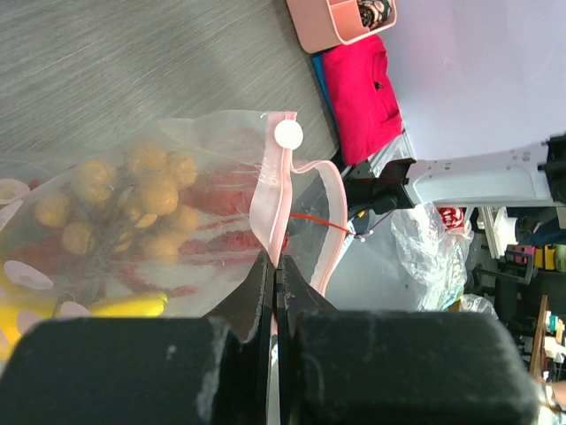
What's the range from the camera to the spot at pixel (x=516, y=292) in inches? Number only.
127.7

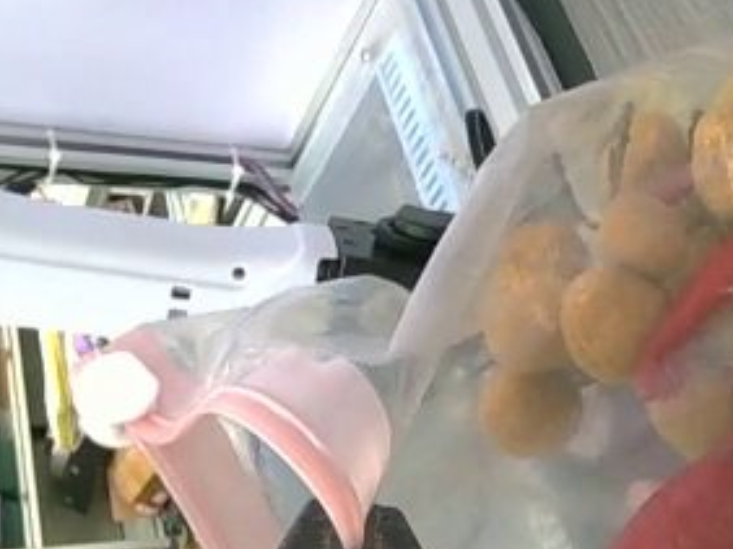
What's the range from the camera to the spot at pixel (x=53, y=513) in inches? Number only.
136.7

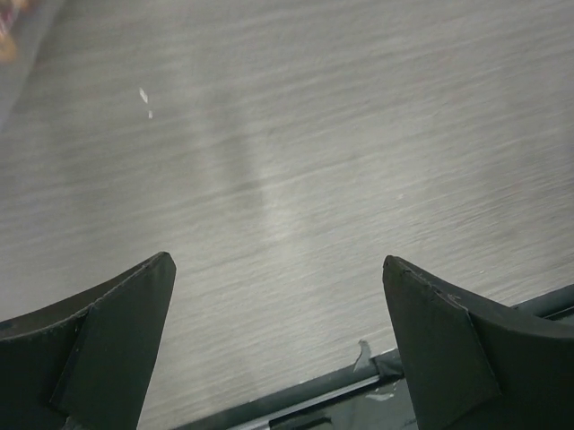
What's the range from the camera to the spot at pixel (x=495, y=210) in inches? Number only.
16.1

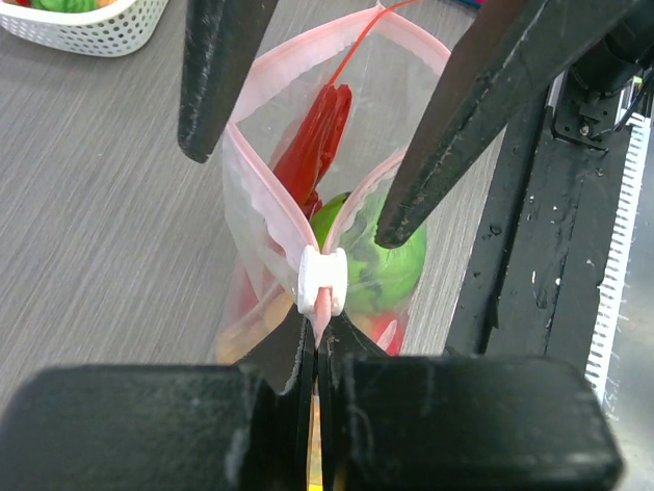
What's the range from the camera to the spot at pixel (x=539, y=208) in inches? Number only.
18.5

